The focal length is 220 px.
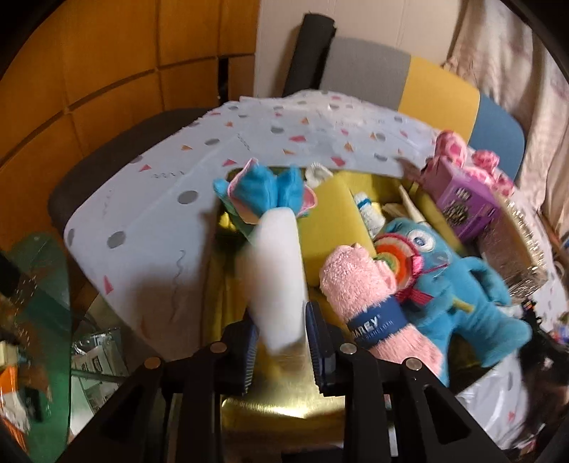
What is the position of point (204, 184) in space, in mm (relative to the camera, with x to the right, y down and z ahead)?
(-119, -98, 310)

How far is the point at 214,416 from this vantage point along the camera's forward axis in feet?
0.145

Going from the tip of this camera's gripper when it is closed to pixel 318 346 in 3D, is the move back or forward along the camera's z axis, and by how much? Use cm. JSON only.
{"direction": "back", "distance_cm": 5.2}

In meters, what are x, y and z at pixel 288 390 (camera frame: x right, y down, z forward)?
(0.005, 0.119, 0.155)

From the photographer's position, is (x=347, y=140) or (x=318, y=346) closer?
(x=318, y=346)

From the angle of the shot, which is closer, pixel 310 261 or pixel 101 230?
pixel 310 261

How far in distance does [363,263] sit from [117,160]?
52.9 centimetres

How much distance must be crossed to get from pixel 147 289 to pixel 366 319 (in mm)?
213

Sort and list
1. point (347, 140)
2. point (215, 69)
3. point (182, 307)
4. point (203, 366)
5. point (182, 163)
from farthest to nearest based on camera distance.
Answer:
point (215, 69), point (347, 140), point (182, 163), point (182, 307), point (203, 366)

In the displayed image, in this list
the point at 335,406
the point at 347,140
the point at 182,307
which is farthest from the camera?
the point at 347,140

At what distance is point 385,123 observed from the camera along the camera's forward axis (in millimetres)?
547

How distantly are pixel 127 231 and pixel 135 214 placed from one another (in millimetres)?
32

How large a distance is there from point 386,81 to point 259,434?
1148mm

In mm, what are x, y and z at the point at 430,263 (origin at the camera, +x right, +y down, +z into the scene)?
(132, 14, 163)

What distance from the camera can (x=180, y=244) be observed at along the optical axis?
23.7cm

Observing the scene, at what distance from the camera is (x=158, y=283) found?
0.674ft

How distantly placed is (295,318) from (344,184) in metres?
0.163

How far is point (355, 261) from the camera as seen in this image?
0.489ft

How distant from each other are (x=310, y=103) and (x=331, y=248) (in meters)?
0.604

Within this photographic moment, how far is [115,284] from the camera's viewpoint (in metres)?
0.201

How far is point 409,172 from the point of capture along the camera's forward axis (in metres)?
0.387

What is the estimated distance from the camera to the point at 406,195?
268 millimetres

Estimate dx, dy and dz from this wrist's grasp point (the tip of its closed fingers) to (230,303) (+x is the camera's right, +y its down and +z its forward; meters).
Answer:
(-0.050, 0.018, 0.070)

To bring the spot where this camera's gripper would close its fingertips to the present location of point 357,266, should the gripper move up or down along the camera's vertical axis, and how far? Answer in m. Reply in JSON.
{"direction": "up", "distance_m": 0.022}

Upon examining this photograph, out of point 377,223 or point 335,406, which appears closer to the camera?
point 335,406

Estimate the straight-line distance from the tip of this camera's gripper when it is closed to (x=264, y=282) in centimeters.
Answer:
3.8

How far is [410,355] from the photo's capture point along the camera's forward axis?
0.373 ft
